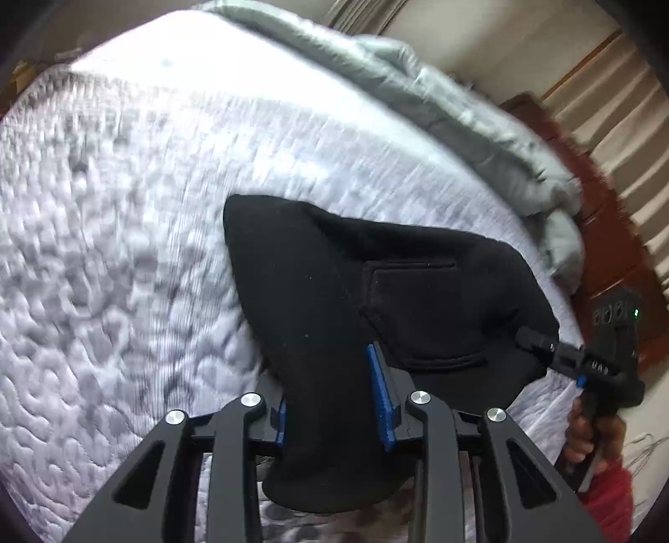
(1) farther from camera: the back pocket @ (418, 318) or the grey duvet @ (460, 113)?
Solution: the grey duvet
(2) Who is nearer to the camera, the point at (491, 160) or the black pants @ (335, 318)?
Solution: the black pants @ (335, 318)
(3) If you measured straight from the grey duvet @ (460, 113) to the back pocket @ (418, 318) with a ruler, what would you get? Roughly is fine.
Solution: 85 cm
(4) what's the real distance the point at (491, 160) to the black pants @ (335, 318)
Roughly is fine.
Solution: 86 cm
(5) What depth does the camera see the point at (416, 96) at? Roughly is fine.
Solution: 64 cm
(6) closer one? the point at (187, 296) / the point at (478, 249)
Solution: the point at (187, 296)
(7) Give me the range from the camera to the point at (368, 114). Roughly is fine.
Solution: 57 cm
